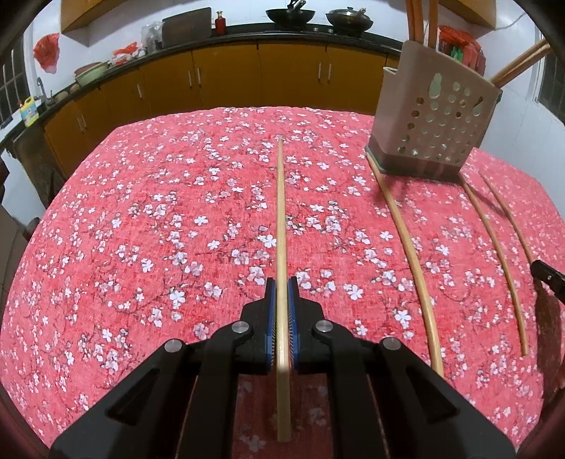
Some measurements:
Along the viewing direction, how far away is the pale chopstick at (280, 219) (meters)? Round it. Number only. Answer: 0.16
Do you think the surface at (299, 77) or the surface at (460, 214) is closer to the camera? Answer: surface at (460, 214)
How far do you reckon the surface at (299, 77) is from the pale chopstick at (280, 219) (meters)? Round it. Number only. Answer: 1.23
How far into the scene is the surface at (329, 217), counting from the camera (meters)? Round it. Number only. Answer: 0.17
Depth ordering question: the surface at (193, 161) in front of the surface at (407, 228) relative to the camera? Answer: No.
